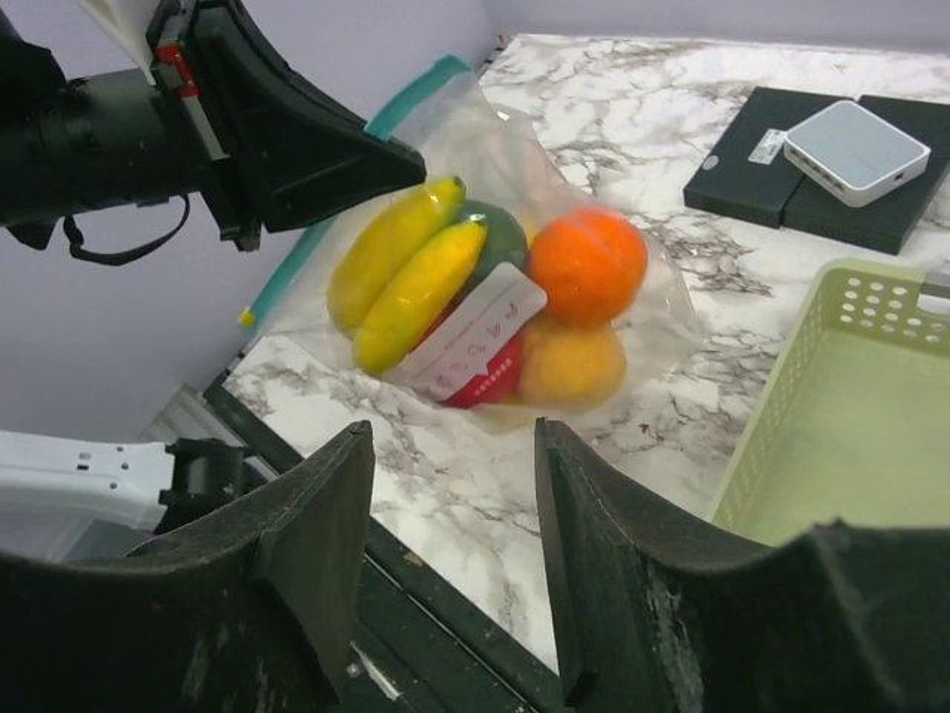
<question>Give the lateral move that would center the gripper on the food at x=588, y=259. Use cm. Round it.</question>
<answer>Right: 7 cm</answer>
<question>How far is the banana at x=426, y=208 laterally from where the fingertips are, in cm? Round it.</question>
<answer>Left: 2 cm</answer>
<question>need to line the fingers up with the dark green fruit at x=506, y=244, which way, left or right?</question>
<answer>Right</answer>
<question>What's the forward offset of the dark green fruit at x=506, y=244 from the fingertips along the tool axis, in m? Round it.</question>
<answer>0.18 m</answer>
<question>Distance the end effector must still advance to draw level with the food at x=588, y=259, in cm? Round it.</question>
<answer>17 cm</answer>
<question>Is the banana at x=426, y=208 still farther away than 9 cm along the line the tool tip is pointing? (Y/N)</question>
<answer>Y</answer>
